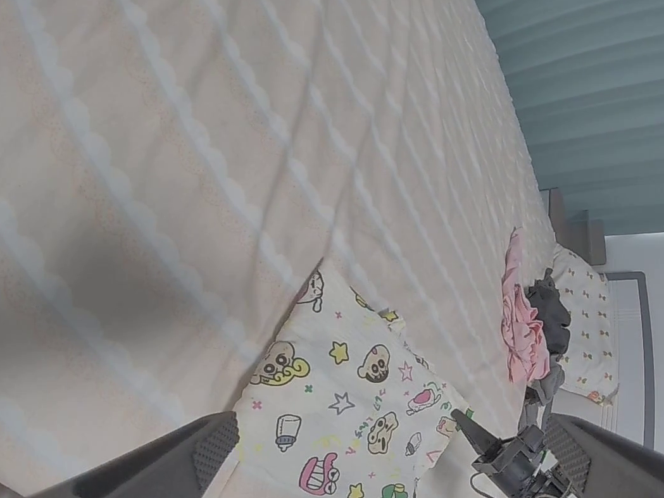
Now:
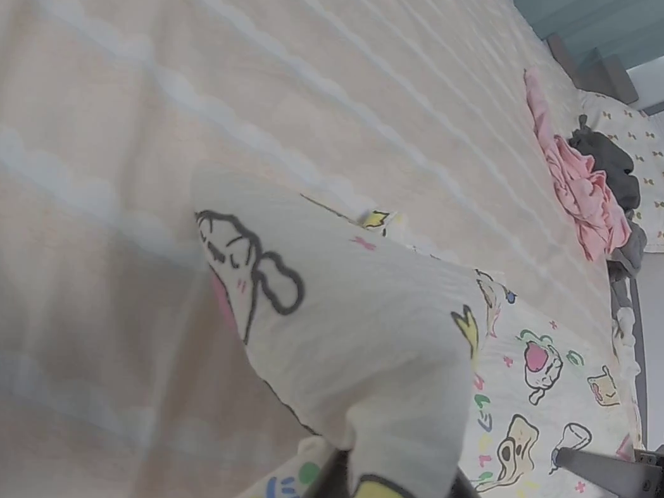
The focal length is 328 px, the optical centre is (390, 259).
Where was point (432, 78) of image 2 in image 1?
[447, 241]
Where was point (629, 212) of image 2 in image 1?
[557, 355]
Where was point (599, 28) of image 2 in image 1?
[595, 196]
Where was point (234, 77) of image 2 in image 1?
[359, 236]
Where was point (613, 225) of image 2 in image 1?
[537, 362]
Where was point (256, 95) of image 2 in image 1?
[365, 249]
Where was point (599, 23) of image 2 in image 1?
[597, 192]
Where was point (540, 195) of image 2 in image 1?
[488, 328]
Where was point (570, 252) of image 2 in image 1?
[495, 371]
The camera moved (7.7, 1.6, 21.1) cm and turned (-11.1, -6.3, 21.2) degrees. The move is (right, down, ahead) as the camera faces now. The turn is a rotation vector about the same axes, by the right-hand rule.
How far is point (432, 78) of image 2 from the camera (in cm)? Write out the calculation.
Match in image 1: (447, 241)
Lens distortion: too large to triangulate
Depth: about 33.4 cm
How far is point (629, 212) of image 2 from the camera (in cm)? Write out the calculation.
Match in image 1: (557, 355)
Lens distortion: too large to triangulate
Depth: about 75.9 cm
